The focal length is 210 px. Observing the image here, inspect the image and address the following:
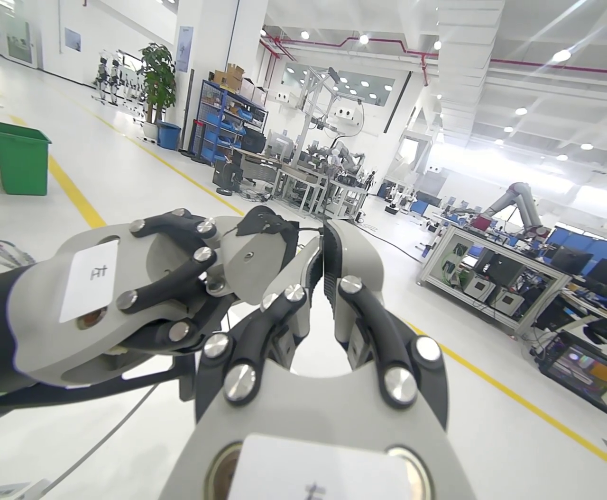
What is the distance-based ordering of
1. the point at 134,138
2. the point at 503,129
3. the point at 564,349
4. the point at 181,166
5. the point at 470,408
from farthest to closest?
the point at 503,129
the point at 134,138
the point at 181,166
the point at 564,349
the point at 470,408

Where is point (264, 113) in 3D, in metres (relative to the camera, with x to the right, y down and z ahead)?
(-1.503, -3.182, 5.574)

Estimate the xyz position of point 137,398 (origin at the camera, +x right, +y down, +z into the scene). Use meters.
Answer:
(-0.284, 0.255, 0.327)

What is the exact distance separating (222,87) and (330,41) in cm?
429.7

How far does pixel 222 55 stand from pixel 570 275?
6996 mm

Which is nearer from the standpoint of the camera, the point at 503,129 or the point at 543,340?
the point at 543,340

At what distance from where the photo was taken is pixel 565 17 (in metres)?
3.302

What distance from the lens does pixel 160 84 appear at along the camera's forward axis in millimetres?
4549

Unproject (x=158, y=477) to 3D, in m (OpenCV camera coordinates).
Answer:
(-0.207, 0.308, 0.265)

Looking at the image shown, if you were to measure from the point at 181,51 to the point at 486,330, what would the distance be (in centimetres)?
732.7

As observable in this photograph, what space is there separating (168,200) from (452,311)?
12.276 ft

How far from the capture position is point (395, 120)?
6.477m

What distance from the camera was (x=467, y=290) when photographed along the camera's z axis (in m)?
2.711

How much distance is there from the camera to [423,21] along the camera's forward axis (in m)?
4.217

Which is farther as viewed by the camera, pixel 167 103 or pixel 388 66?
pixel 388 66

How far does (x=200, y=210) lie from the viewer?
264.2 cm

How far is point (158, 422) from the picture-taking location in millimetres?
312

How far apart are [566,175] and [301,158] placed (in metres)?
7.185

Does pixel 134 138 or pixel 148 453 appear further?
pixel 134 138

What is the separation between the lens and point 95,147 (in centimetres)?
325.5

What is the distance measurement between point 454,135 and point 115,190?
810.0 centimetres

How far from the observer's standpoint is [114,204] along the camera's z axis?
204.2 cm

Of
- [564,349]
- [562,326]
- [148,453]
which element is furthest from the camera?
[562,326]
